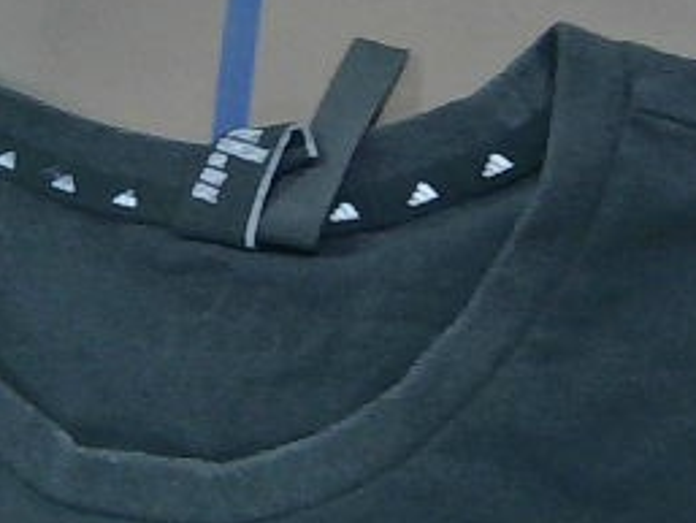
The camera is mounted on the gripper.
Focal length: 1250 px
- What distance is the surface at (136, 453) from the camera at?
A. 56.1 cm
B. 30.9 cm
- B
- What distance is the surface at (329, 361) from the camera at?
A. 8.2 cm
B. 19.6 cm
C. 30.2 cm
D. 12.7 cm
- C
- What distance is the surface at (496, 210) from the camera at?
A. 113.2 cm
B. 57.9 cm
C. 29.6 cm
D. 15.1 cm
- C
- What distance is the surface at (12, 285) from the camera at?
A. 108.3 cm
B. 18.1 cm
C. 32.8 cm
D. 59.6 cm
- C
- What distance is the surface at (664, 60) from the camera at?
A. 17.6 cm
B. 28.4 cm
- B
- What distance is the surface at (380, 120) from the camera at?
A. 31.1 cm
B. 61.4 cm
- A
